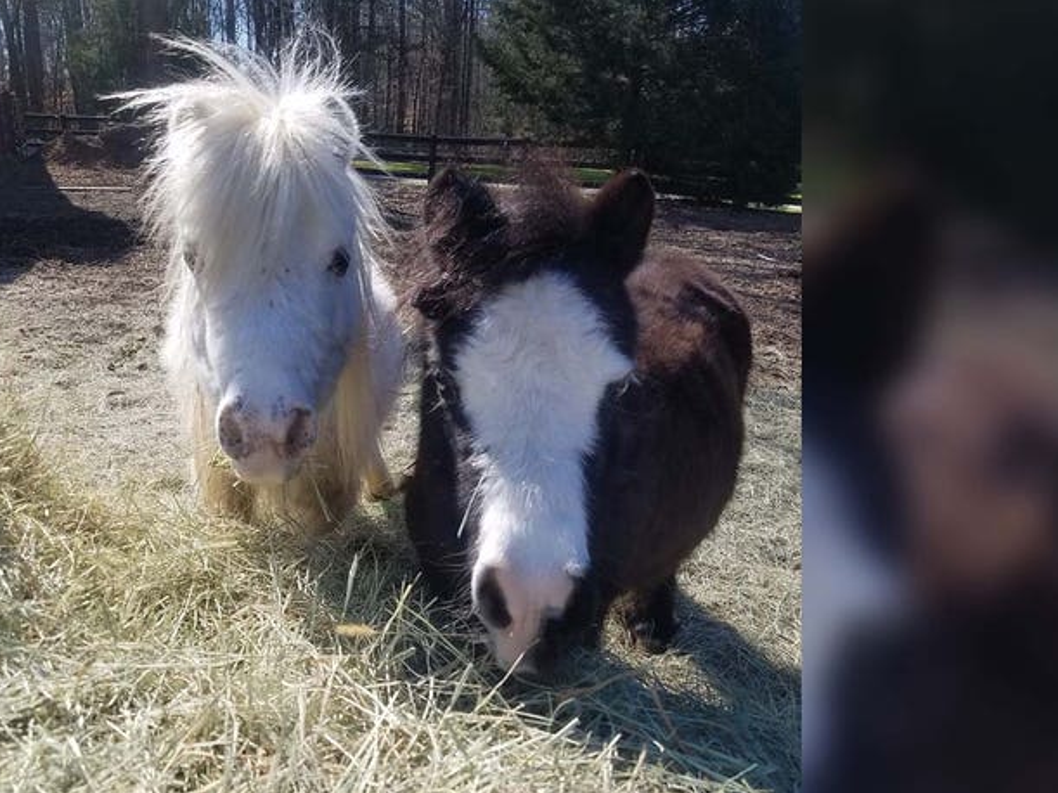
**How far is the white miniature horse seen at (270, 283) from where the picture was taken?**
~1165 mm

